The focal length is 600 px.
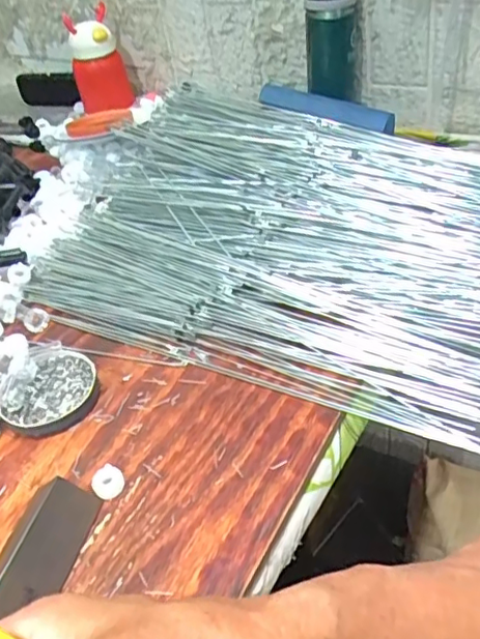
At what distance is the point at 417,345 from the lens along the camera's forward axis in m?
0.509

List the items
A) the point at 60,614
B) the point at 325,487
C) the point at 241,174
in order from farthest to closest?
1. the point at 241,174
2. the point at 325,487
3. the point at 60,614

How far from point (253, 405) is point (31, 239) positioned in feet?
1.161

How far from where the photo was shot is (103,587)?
0.394 meters

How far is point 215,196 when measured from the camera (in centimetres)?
62.3

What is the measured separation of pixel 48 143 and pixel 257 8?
0.352 m

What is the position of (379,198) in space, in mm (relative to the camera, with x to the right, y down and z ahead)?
(142, -123, 607)

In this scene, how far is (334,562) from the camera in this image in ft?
3.863

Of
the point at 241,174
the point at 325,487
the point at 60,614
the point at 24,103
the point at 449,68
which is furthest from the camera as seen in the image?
the point at 24,103

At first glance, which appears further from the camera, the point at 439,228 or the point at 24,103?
the point at 24,103

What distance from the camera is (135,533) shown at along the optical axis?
41.9 cm

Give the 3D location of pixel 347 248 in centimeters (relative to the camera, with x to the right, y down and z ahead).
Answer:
(10.2, -6.8, 56.7)

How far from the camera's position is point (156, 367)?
0.530 metres

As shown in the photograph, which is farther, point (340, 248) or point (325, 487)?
point (340, 248)

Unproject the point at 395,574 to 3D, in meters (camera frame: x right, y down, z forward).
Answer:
(0.062, 0.102, 0.243)

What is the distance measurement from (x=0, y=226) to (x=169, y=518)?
437mm

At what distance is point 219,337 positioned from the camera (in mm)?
537

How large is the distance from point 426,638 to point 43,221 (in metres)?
0.606

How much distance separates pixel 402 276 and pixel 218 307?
17.0 cm

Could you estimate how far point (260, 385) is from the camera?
0.502 metres

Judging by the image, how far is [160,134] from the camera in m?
0.682

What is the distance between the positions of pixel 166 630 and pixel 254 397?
0.307 metres

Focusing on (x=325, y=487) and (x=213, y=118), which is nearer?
(x=325, y=487)
